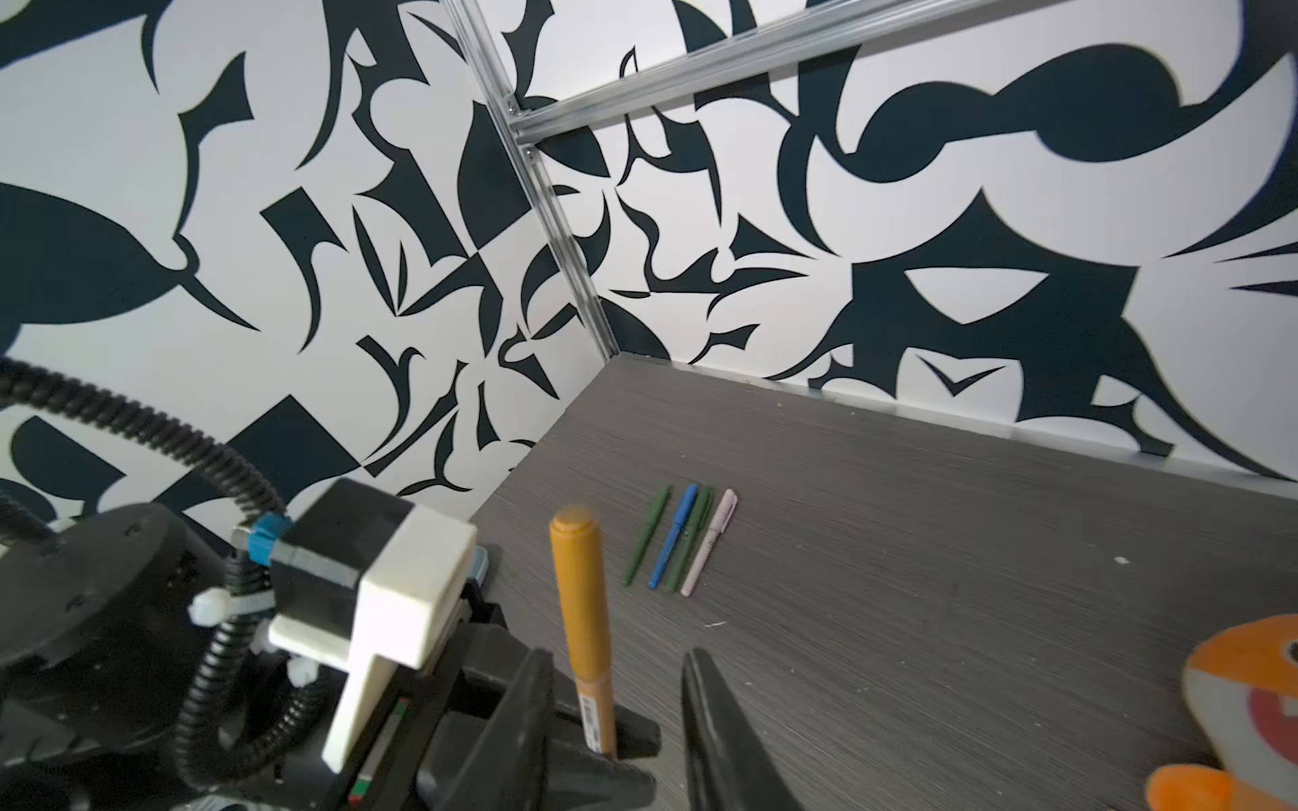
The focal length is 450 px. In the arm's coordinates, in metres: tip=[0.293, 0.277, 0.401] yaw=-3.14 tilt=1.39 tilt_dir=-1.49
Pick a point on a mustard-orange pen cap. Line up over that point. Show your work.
Mustard-orange pen cap: at (577, 561)
Going straight down, the gripper lands: below the image
Gap right in the image ~ -0.008 m
Gap up in the image ~ 0.023 m
Image right, in the arm's axes = (cos(yaw), sin(yaw)) = (cos(-3.14), sin(-3.14)) = (-1.000, -0.002)
Image up, in the arm's axes = (-sin(yaw), cos(yaw)) = (0.002, -1.000)
Move = gap right * image right + gap up * image up = -0.008 * (-1.000, -0.002) + 0.023 * (0.002, -1.000) = (0.008, -0.023) m
Target = tip + move = (0.293, 0.277) + (0.008, -0.023) = (0.301, 0.254) m
Distance to move = sqrt(0.008**2 + (-0.023)**2) = 0.024 m
Lined up to begin with (within 0.02 m)? 0.024 >= 0.02, so no
